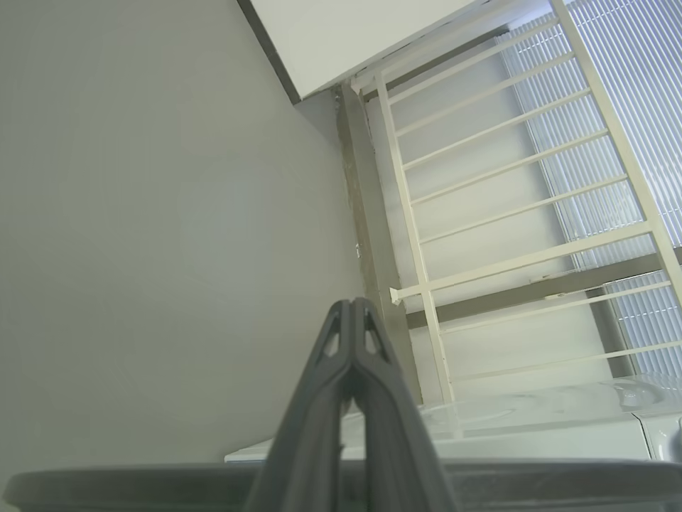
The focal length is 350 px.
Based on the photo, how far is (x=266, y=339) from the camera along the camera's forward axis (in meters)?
0.851

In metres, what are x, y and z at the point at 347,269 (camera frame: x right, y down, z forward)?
(0.022, 0.050, 1.254)

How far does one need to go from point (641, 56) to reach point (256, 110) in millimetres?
1255

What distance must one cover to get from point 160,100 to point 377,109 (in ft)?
3.071

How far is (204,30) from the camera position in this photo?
953 mm

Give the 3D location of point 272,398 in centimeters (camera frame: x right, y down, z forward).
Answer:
(-15.6, 32.6, 81.5)

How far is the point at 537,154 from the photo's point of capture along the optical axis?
1.088 m

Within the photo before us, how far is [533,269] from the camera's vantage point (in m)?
1.076

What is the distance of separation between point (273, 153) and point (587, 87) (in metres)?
1.029

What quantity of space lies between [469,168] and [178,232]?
3.120ft

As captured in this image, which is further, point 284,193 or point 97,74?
point 284,193

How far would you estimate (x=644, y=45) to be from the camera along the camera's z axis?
3.364ft

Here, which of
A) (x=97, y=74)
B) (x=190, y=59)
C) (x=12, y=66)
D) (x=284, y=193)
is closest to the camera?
(x=12, y=66)

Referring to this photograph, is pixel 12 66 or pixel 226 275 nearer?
pixel 12 66

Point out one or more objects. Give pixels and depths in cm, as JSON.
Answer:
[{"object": "cream railing", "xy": [519, 207], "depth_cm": 109.8}]

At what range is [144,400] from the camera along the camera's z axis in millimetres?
587

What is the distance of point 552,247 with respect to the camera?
41.34 inches

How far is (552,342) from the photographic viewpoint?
1.029m
